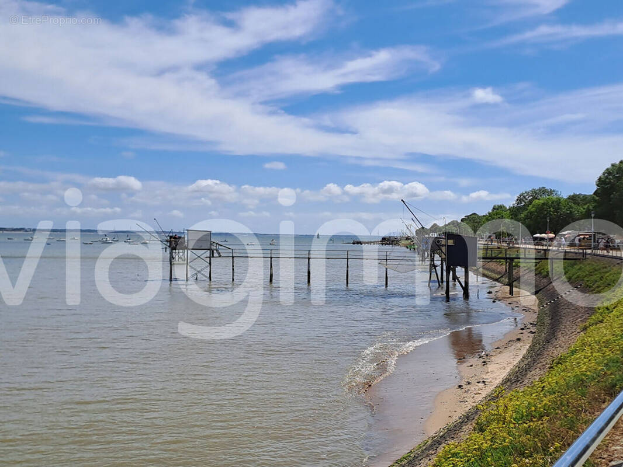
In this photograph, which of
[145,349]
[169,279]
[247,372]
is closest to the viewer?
[247,372]

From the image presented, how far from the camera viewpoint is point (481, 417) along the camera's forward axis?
30.1 feet

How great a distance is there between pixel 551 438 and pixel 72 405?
13.0 metres

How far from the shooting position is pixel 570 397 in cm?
791

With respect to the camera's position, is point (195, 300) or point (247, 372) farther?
point (195, 300)

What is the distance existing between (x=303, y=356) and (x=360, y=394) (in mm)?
5196

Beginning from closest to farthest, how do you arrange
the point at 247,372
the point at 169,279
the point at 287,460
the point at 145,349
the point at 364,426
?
the point at 287,460, the point at 364,426, the point at 247,372, the point at 145,349, the point at 169,279

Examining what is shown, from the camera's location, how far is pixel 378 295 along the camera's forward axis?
46312 mm

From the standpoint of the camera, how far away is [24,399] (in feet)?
49.7

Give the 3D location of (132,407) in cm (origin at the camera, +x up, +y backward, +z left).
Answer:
(-499, -1442, 512)

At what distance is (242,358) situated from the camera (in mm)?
20391

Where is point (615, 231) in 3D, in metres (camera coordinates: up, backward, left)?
(0.30, -74.19, -44.90)

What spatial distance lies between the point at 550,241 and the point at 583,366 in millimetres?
75490

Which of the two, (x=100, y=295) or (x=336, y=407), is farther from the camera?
(x=100, y=295)

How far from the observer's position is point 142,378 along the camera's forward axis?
1741cm

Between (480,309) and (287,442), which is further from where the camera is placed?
(480,309)

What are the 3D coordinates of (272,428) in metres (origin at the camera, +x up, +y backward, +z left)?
(-5.00, -12.86, 0.99)

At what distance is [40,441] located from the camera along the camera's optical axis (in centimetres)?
1215

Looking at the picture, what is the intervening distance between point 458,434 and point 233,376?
968 cm

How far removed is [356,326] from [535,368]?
589 inches

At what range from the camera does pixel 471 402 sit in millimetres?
13984

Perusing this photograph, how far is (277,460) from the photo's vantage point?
1102 cm

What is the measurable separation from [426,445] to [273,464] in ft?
10.8
